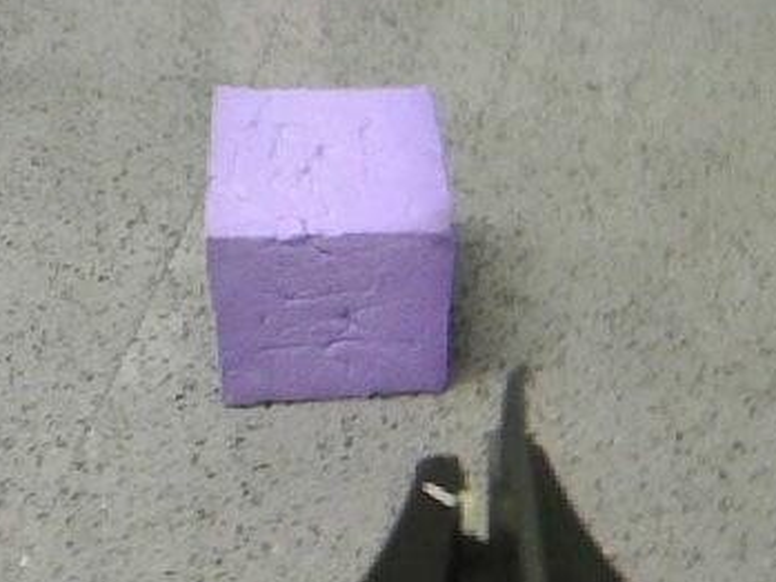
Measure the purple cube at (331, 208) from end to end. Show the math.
Real size ≈ 8.1 cm
Opposite edges: (331, 92), (331, 396)
Apparent size = 396 - 92 = 304 px
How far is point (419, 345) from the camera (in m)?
0.282
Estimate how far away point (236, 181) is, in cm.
26.5
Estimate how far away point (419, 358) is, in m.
0.285
